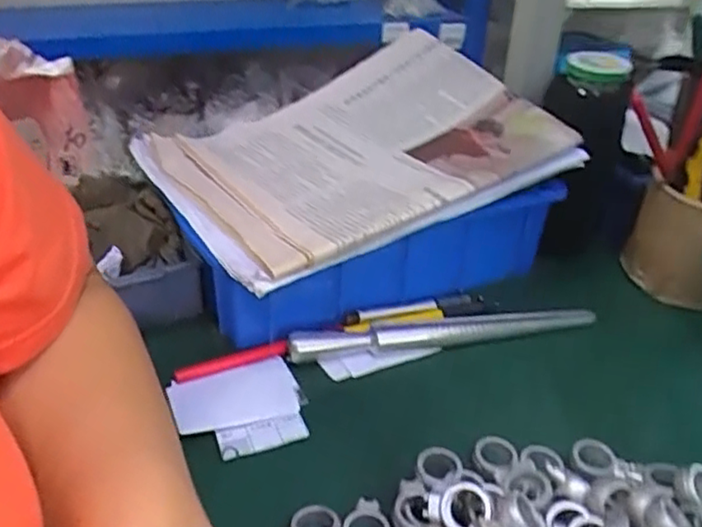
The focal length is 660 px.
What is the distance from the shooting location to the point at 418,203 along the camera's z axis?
1.497 feet

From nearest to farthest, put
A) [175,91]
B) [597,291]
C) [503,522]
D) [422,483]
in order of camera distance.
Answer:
[503,522] → [422,483] → [597,291] → [175,91]

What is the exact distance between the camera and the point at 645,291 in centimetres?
56.5

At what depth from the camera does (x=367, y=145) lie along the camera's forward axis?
541 mm

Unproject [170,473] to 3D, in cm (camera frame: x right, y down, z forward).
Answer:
(-7.2, 8.4, 26.4)

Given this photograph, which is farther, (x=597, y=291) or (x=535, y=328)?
(x=597, y=291)

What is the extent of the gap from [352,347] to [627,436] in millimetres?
221

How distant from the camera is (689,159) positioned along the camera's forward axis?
0.50m

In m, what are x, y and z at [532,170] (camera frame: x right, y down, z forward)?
(0.136, -0.070, 0.495)

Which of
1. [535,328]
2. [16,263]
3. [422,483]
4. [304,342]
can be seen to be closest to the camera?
[16,263]

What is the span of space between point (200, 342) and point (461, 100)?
0.31 m

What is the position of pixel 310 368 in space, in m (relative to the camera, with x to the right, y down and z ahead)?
(-0.029, 0.074, 0.466)

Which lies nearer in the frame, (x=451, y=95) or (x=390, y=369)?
(x=390, y=369)

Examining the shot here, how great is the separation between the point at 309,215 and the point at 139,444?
0.22 meters

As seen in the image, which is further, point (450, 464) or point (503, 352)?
point (503, 352)

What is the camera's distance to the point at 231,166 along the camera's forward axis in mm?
505

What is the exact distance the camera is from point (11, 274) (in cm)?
24.9

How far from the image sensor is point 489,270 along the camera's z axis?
55.1 cm

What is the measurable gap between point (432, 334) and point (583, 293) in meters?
0.18

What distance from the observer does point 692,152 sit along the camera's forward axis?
0.49 meters

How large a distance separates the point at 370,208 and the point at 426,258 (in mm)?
77

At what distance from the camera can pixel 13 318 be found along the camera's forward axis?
0.26 meters

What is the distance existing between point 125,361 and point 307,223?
6.42 inches
